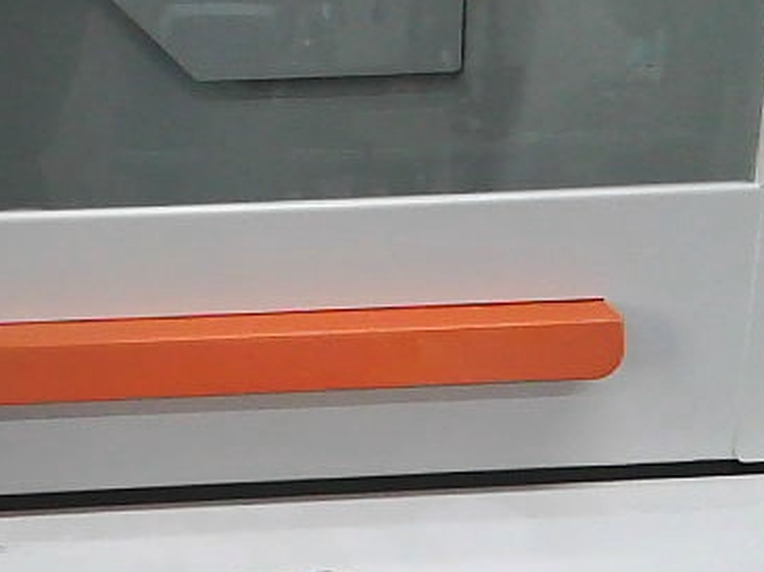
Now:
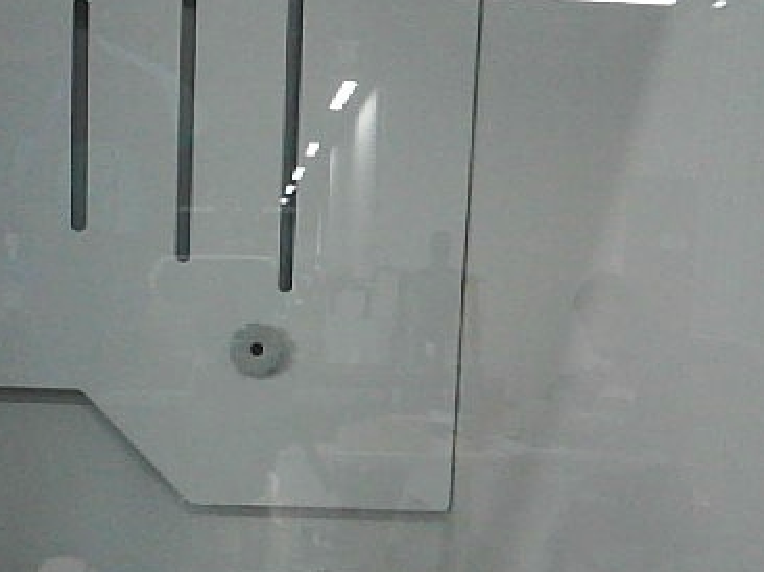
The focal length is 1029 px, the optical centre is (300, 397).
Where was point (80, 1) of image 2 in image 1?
out of view
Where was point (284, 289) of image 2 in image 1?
out of view
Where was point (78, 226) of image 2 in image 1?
out of view
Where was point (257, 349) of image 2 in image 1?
out of view
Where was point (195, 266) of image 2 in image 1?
out of view
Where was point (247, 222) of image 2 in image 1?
out of view
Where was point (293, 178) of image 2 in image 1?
out of view
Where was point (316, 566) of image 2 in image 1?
[324, 145]
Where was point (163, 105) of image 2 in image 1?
out of view
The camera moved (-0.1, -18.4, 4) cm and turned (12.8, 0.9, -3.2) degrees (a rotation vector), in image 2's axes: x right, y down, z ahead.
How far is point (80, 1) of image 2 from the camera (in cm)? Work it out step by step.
Match in image 1: out of view, so can't triangulate
Estimated depth ≈ 91.7 cm
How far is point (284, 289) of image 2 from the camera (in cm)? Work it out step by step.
Match in image 1: out of view, so can't triangulate
Estimated depth ≈ 96.7 cm
